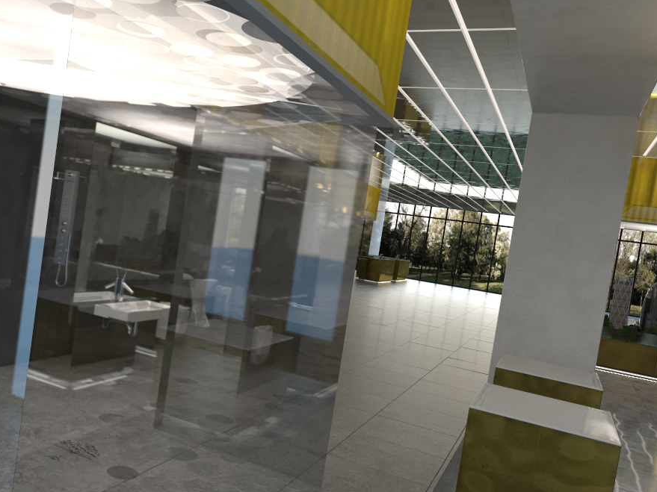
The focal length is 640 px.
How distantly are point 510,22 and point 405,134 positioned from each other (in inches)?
410

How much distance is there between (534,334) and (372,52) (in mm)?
8095

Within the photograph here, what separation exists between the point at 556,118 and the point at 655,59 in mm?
3628

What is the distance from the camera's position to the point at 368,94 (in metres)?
5.96

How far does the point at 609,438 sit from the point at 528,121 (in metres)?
10.8

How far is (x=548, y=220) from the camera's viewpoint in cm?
1253

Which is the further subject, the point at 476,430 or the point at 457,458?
the point at 457,458

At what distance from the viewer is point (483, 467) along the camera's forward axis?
22.4ft

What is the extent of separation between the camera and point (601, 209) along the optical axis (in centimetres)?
1229

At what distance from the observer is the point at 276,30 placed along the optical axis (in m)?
3.92

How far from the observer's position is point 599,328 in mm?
12239

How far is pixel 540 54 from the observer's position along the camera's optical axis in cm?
906

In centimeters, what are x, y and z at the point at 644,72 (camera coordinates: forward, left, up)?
(952, -406, 229)

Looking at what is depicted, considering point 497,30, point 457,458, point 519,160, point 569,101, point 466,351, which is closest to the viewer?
point 457,458

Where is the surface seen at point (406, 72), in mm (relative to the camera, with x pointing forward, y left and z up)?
(12716, -1423, 3289)

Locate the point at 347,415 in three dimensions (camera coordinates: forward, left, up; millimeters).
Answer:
(9876, -243, -2551)

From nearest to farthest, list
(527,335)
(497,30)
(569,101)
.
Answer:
(497,30), (569,101), (527,335)

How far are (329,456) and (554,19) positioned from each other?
5604 millimetres

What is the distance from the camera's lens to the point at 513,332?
12.6 m

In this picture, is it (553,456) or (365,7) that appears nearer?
(365,7)

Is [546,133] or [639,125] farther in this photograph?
[639,125]

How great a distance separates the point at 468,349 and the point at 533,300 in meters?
6.97

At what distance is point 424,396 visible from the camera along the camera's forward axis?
12.2 metres
